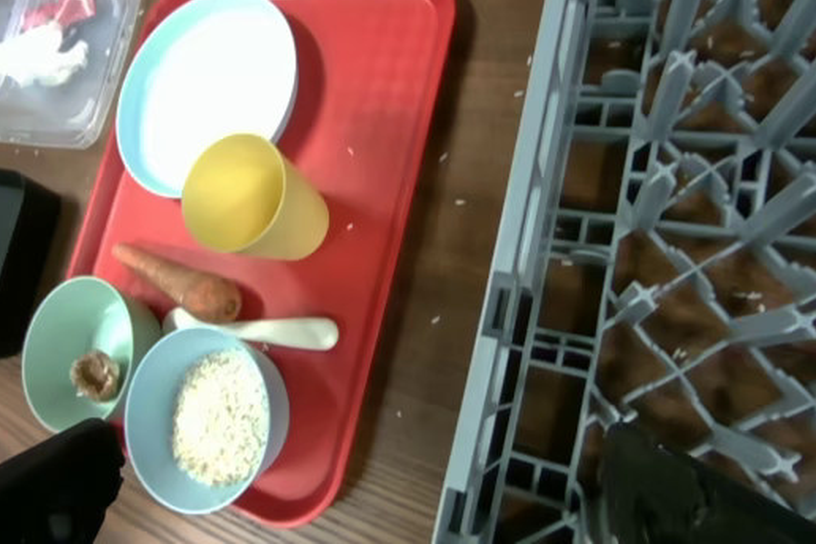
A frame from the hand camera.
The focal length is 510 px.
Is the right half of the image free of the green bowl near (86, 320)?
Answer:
Yes.
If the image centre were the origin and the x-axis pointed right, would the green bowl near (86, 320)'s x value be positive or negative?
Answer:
Negative.
